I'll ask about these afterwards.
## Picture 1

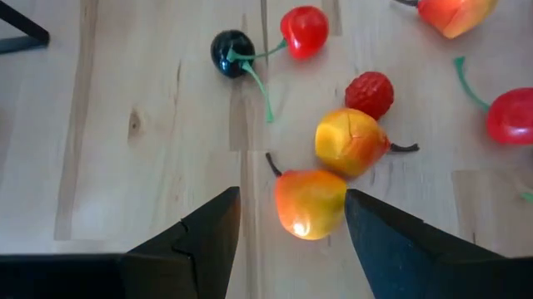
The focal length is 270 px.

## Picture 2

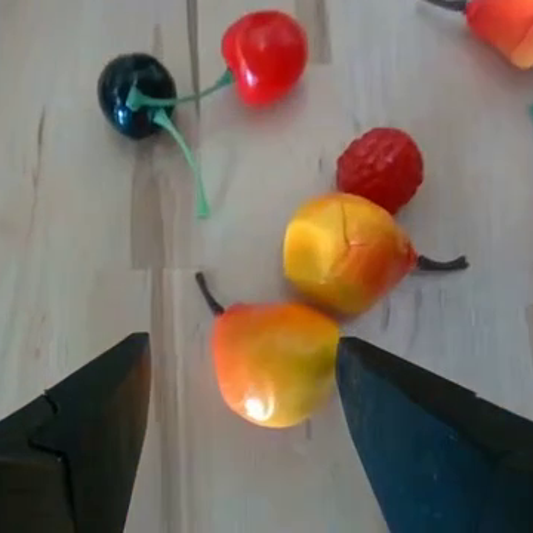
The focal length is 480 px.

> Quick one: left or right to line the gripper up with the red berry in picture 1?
right
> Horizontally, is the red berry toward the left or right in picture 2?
right
